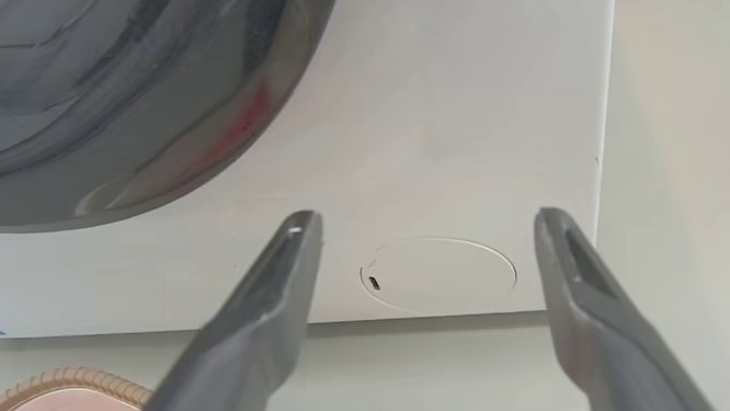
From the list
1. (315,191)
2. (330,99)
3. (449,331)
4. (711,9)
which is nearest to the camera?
(330,99)

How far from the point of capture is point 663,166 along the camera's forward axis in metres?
0.533

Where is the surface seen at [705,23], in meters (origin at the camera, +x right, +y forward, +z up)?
(0.462, 0.672, 0.251)

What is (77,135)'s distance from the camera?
0.277 m

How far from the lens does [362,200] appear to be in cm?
34.2

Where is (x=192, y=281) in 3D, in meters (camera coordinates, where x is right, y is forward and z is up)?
(-0.133, 0.441, -0.059)

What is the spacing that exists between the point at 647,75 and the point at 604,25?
481mm

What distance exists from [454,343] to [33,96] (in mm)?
350

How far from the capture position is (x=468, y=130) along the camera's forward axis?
289 mm

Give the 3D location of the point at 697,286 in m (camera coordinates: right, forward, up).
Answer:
(0.291, 0.433, -0.071)

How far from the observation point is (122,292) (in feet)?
1.527

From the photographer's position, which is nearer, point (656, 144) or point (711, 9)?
point (656, 144)

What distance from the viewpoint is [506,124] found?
0.924 ft

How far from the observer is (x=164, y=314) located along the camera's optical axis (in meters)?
0.487

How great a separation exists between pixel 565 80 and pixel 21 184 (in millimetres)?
287

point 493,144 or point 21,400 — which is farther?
point 21,400

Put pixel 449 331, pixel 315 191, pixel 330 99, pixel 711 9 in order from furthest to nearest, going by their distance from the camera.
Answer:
pixel 711 9 > pixel 449 331 > pixel 315 191 > pixel 330 99

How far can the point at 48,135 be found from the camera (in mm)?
282

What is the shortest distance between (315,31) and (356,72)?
5.3 centimetres

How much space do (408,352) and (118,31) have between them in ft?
1.123

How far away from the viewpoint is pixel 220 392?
0.246 ft

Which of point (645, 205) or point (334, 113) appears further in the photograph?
point (645, 205)

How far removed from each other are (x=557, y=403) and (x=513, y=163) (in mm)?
220
